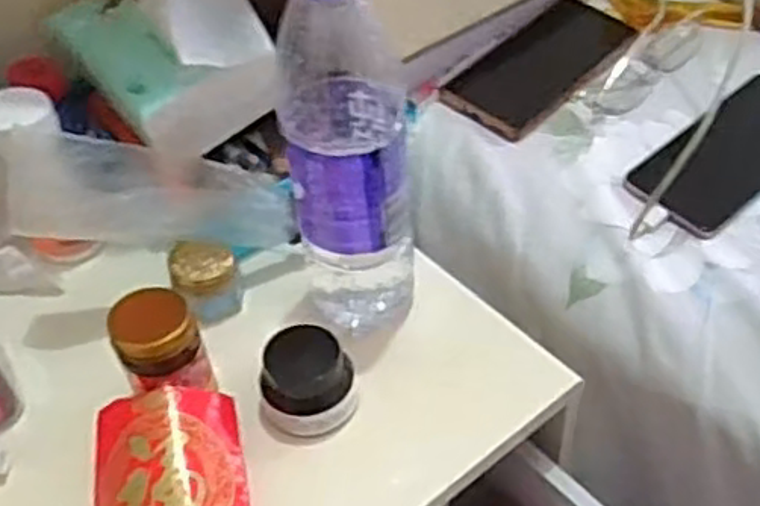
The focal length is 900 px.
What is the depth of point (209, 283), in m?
0.53
